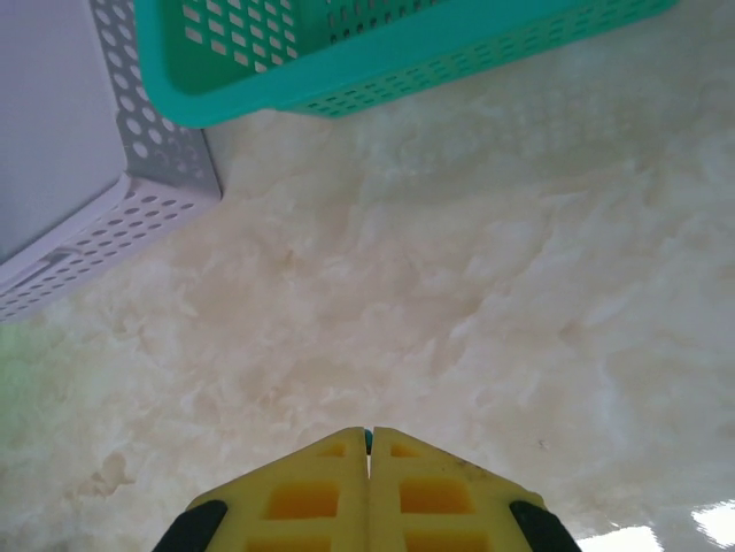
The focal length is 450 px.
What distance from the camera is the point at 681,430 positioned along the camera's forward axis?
0.203 metres

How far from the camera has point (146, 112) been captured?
0.257 m

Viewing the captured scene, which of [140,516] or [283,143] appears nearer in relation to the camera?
[283,143]

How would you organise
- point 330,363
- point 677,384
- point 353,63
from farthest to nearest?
point 330,363 → point 677,384 → point 353,63

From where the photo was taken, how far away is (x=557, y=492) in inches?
8.72

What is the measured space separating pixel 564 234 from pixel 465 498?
187 mm

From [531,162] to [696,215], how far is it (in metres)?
0.078

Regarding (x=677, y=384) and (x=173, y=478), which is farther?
(x=173, y=478)

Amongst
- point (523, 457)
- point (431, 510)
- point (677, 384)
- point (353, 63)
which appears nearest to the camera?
point (431, 510)

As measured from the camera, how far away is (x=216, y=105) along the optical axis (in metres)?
0.178

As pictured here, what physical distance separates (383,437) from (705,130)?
8.52 inches

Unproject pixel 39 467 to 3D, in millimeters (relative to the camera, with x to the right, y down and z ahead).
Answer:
(-270, 153, 368)

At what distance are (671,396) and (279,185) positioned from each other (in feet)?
0.792

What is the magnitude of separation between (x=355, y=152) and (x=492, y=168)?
0.081m

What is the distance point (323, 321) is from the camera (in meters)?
0.274

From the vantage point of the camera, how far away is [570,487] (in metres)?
0.219

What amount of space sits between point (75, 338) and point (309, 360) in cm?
21.4

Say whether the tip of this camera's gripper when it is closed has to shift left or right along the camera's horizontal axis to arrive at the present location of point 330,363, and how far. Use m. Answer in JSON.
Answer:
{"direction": "left", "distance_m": 0.023}

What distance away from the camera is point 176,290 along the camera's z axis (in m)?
0.319

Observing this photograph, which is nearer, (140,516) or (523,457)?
(523,457)

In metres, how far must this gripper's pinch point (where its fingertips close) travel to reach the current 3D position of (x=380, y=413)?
0.170

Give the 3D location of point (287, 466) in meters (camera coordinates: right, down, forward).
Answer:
(-0.013, 0.031, 0.074)

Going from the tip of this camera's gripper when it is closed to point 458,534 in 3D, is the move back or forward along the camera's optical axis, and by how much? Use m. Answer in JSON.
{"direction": "back", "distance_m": 0.035}

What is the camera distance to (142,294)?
1.085ft

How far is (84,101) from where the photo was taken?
360 millimetres

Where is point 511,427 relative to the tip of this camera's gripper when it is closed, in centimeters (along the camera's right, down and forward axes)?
(7.3, 4.0, 13.8)

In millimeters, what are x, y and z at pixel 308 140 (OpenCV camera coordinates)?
(-37, -88, 283)
